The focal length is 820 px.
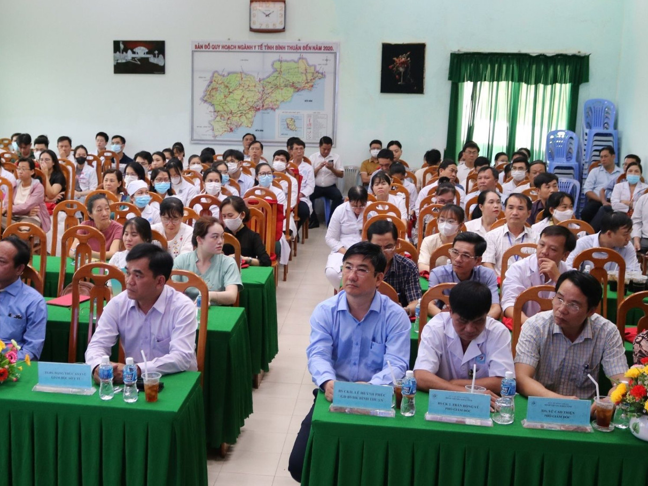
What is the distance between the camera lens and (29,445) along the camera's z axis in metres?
2.61

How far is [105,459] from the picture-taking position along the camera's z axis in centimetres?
260

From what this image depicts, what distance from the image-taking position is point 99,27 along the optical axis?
37.2 feet

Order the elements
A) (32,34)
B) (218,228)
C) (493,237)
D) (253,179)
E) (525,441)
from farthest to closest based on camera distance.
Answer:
(32,34) → (253,179) → (493,237) → (218,228) → (525,441)

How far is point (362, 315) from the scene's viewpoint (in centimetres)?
309

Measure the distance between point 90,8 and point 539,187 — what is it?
23.5 feet

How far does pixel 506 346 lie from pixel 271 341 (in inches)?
80.8

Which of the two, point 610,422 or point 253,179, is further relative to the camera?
point 253,179

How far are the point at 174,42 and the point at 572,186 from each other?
5.62 metres

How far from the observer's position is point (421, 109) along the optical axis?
440 inches

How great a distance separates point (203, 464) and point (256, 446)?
887 millimetres

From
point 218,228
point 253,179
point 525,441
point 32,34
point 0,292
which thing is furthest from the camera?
point 32,34

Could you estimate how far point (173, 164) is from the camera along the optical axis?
7.35 metres

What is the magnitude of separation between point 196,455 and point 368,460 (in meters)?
0.66

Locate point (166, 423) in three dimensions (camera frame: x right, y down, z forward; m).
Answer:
(-0.50, 0.57, 2.55)

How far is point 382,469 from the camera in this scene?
2.53 metres

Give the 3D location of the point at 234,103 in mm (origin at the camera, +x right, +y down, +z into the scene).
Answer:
(-1250, -1933, 11339)

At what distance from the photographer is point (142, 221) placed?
4314 mm

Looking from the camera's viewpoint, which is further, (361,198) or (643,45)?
(643,45)

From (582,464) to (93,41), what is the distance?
10.4 m

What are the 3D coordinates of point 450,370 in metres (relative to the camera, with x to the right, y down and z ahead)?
(0.45, 0.46, 2.97)

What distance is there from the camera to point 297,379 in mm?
4761

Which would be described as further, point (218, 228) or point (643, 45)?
point (643, 45)
